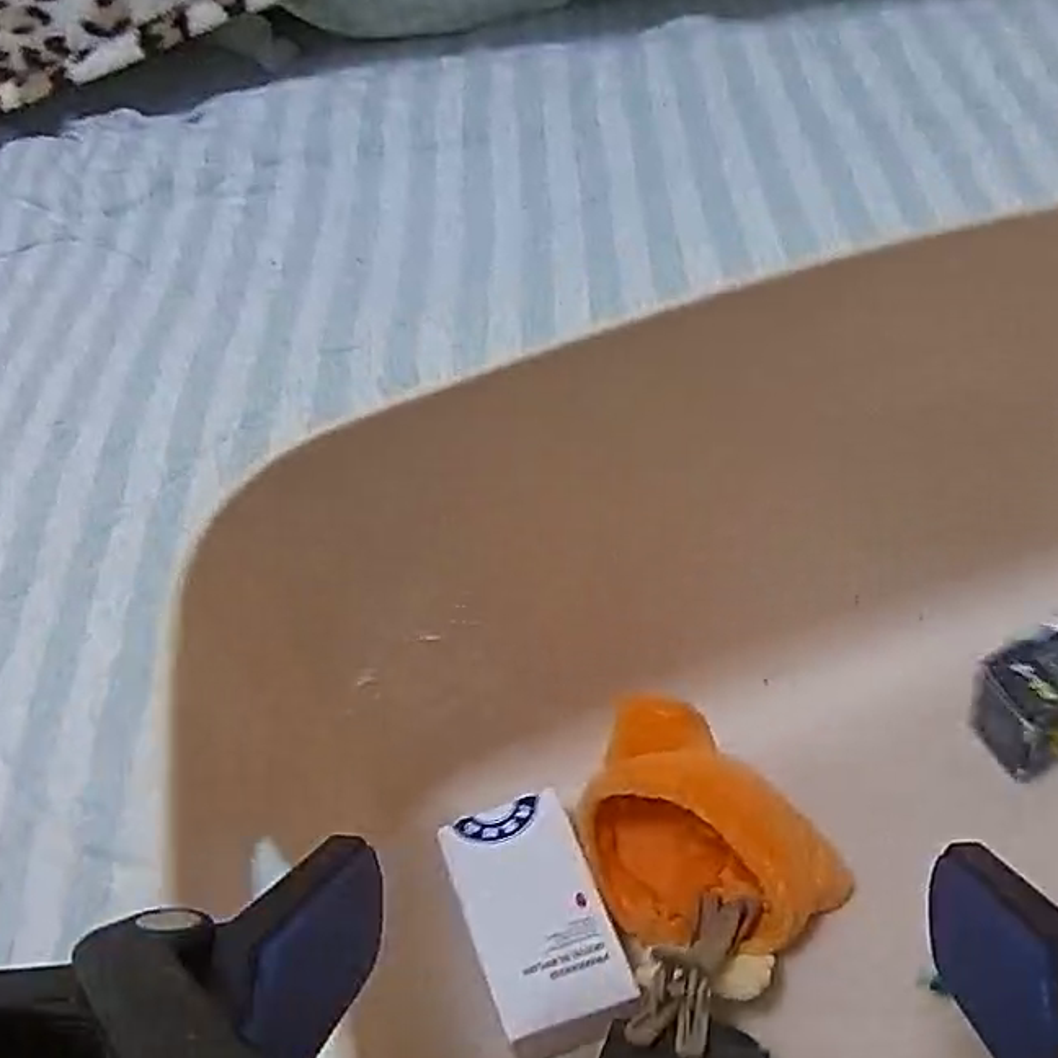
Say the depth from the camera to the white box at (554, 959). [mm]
254 mm.
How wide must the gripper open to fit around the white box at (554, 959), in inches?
1 in.
